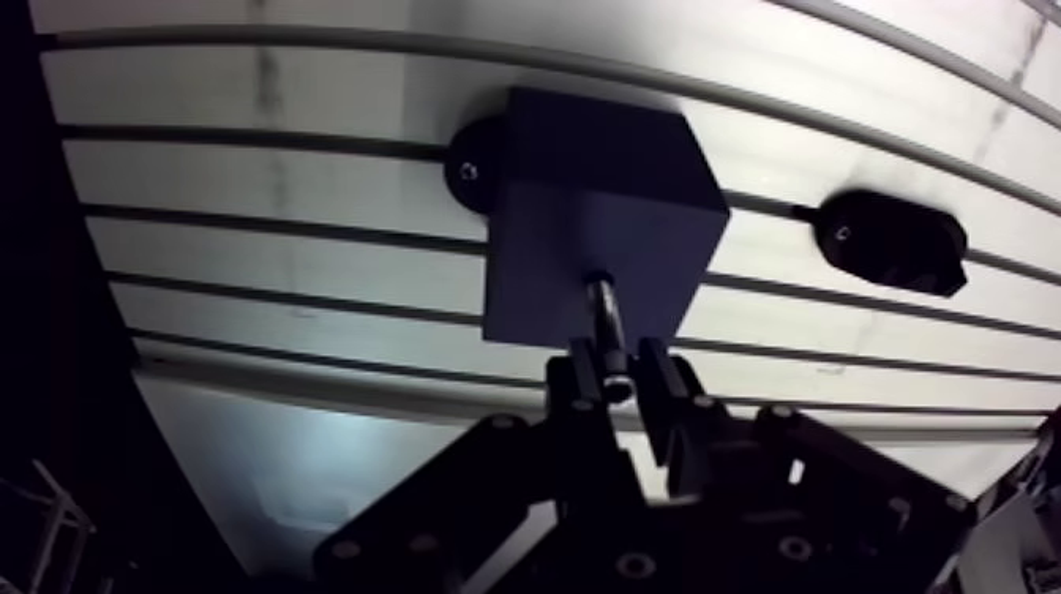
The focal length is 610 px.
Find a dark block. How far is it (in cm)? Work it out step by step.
Location: (610, 207)
Edge pixels: (492, 211), (714, 248)
Apparent size = sqrt((714 - 492)**2 + (248 - 211)**2) = 225 px
Actual size ~ 7.6 cm
Distance = focal length * actual size / apparent size = 610 * 7.6 / 225 = 20.6 cm
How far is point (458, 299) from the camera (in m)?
0.316
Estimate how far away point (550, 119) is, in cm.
21.4
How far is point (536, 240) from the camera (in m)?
0.198
